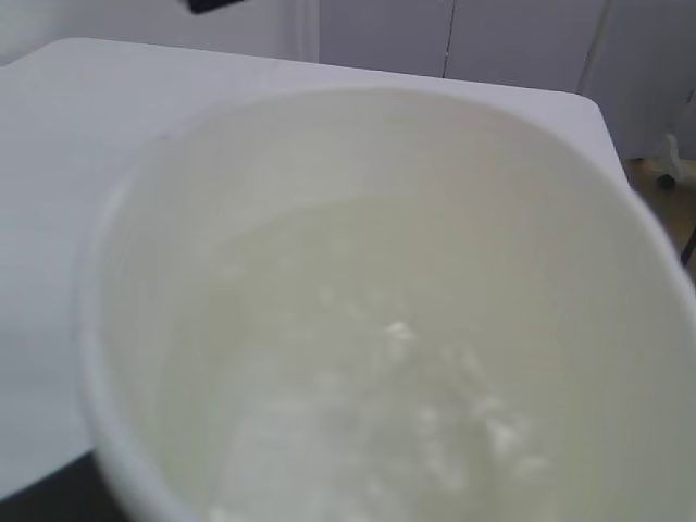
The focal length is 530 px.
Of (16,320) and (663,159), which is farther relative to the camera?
(663,159)

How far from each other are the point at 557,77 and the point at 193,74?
1251 mm

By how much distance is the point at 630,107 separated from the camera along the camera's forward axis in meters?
1.556

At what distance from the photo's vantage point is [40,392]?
0.247 m

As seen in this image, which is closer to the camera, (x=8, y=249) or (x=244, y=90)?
(x=8, y=249)

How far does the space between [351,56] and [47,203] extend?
4.446 ft

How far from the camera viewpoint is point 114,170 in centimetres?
40.7

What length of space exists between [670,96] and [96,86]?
1547mm

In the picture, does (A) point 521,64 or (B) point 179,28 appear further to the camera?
(A) point 521,64

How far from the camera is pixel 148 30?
75.8cm

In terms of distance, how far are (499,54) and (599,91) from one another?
0.305 meters

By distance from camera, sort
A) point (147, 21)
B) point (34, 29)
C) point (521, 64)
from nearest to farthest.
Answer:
point (34, 29) → point (147, 21) → point (521, 64)

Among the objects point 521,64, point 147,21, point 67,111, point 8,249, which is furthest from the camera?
point 521,64

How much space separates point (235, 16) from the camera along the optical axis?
956mm

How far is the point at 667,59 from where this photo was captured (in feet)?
4.763

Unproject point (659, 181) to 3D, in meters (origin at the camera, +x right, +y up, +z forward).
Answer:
(0.986, 0.197, 1.709)

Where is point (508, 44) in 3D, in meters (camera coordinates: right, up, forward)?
(0.443, 0.551, 1.490)

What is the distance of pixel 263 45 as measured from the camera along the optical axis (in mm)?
1071

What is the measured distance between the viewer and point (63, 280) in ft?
1.014

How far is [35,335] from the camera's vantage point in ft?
0.900

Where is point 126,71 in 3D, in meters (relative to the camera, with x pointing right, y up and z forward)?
(-0.229, 0.178, 0.558)

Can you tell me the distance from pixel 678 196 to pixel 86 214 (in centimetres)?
174.4

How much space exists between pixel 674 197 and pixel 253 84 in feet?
5.066
